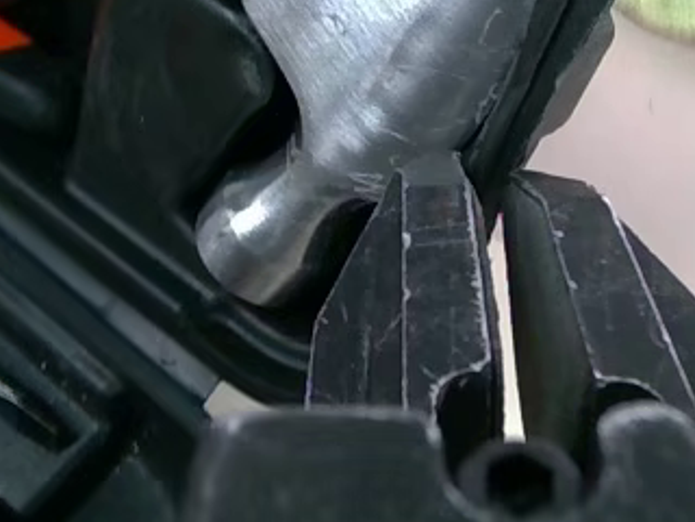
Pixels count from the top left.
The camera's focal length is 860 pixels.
Q1. Please tell me the depth of the hammer at (394, 61) as seen from the camera. Give it in cm. Leave out the unit.
A1. 10.5

Q2. Please tell me the depth of the spot at pixel (129, 396) as seen from the camera. Give it in cm. Leave out the unit.
A2. 17.3

Q3. Please tell me the depth of the spot at pixel (335, 181) as seen from the camera. Give it in cm. Leave out the unit.
A3. 12.4

Q4. Please tell me the depth of the spot at pixel (79, 83) as seen from the camera. Give it in cm. Leave out the unit.
A4. 16.8

Q5. Please tell me the depth of the spot at pixel (79, 220) as seen from the camera. Give it in cm. Leave out the unit.
A5. 17.2

